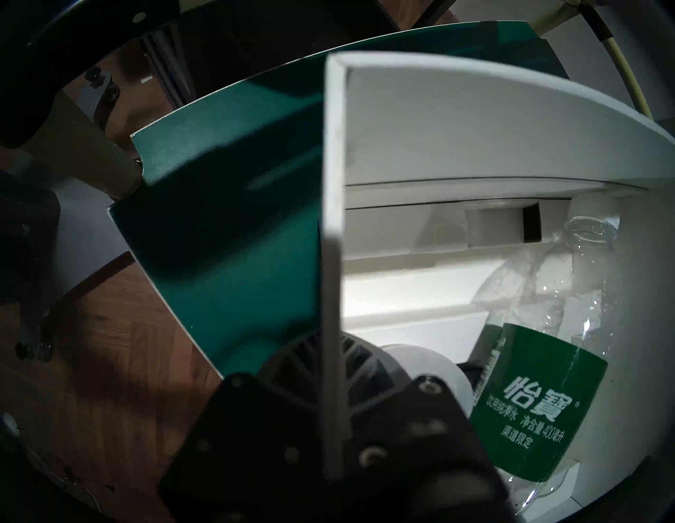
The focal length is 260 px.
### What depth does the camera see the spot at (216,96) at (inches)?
6.1

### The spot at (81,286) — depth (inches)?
28.3

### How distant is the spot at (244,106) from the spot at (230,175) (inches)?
1.9

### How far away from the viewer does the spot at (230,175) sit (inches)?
6.2

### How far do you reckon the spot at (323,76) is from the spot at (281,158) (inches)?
2.9

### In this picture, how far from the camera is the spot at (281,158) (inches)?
6.6

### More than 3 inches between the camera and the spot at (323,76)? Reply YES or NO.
YES

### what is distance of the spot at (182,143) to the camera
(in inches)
5.9

